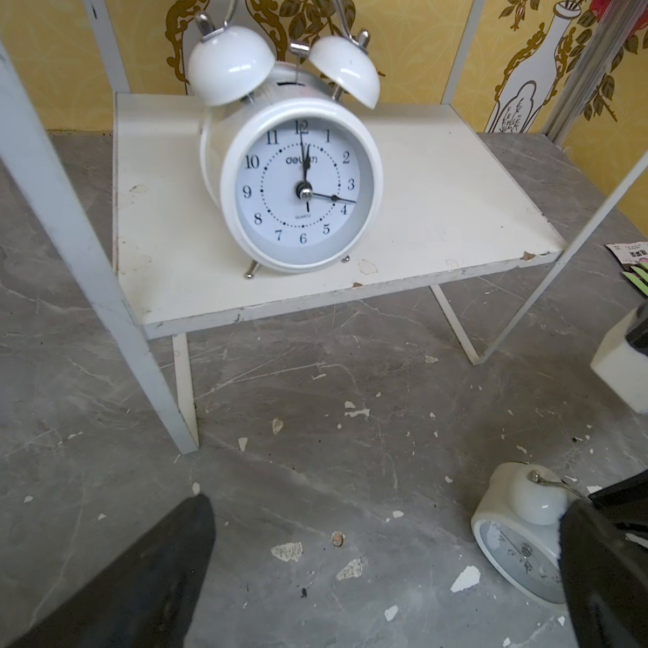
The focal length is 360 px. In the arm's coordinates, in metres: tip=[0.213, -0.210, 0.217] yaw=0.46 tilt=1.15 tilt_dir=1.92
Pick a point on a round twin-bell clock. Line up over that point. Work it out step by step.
Round twin-bell clock: at (286, 149)
Where the gripper would land: (310, 581)
Offset right in the image ≈ -0.044 m
Offset up in the image ≈ 0.128 m
Image right, in the arm's axes = (cos(yaw), sin(yaw)) = (cos(0.46), sin(0.46)) = (0.896, 0.444)
Image up, in the arm's axes = (-sin(yaw), cos(yaw)) = (-0.444, 0.896)
Move = offset right * image right + offset up * image up = -0.044 * (0.896, 0.444) + 0.128 * (-0.444, 0.896) = (-0.096, 0.095) m
Goal = tip + move = (0.213, -0.210) + (-0.096, 0.095) = (0.117, -0.115) m
Distance to move = sqrt((-0.096)^2 + 0.095^2) = 0.135 m
Lined up before moving (within 0.02 m)? 0.135 >= 0.02, so no
